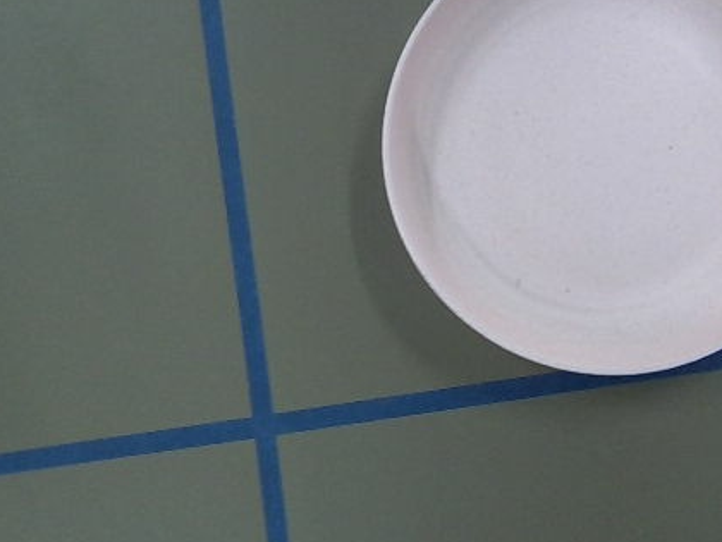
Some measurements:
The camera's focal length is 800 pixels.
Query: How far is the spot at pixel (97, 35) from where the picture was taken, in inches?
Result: Roughly 16.1 inches
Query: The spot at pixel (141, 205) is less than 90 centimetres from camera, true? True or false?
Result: True
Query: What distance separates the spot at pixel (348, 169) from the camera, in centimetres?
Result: Roughly 38.8 centimetres
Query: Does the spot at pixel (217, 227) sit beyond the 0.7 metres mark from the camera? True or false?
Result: False
